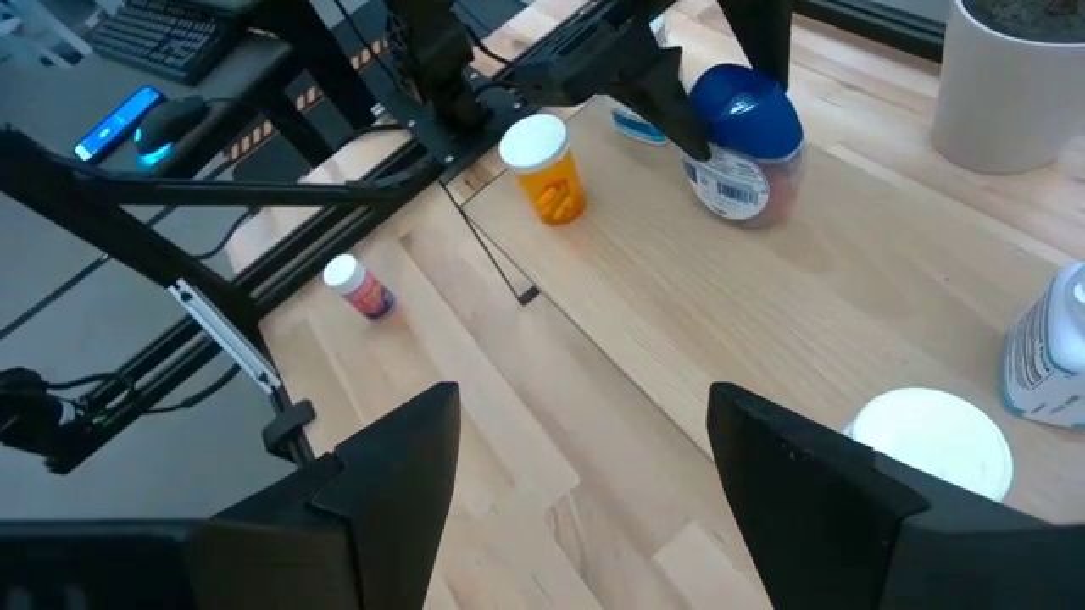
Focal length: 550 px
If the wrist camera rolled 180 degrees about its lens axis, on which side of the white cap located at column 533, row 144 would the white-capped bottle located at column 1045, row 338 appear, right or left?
left
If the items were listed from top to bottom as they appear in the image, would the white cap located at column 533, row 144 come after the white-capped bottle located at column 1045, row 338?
no
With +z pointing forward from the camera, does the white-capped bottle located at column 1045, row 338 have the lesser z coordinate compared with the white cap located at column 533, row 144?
yes
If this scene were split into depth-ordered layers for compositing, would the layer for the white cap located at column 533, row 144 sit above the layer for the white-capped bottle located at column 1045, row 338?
no
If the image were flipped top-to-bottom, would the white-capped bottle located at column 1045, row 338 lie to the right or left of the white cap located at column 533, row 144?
right
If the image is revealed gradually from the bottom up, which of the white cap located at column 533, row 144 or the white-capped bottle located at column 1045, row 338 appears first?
the white-capped bottle
